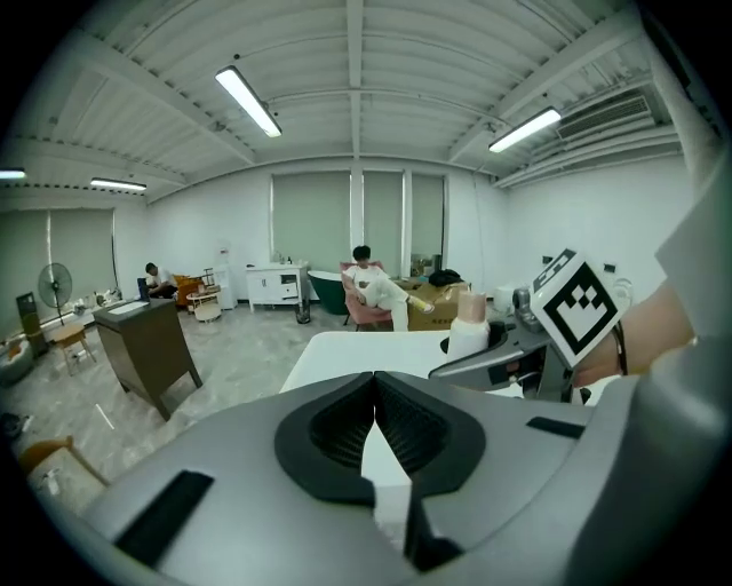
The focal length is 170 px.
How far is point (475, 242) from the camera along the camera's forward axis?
3.137 meters

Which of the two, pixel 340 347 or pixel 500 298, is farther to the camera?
pixel 500 298

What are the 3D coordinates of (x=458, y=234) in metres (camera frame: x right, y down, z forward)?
(1.795, -1.134, 3.100)

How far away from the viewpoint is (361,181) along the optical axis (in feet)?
9.325

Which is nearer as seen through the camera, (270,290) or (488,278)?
(270,290)

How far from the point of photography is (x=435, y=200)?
305.8 cm

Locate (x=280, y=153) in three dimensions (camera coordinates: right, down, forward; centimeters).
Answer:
(-149.8, -237.7, 232.9)

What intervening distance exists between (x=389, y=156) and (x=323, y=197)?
1.401m

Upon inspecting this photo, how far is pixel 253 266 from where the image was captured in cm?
256.8

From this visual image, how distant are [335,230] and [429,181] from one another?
6.868 ft

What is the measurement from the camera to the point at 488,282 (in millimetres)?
3327

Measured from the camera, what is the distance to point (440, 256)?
332.8 cm

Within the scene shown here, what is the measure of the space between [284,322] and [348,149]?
118.07 inches

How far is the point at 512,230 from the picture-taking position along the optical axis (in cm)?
296.2

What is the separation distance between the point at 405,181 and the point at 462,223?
1394 mm

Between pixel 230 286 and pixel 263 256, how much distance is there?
0.824 meters

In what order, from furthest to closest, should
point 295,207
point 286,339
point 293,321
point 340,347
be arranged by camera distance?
point 295,207
point 293,321
point 286,339
point 340,347

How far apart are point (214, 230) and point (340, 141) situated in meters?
2.928

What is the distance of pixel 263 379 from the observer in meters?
1.238

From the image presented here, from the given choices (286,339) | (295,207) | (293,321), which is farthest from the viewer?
(295,207)

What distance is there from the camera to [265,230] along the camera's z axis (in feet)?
9.318

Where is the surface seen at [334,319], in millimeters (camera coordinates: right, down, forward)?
(-486, 426, 2498)

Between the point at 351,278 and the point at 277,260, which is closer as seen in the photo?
the point at 351,278
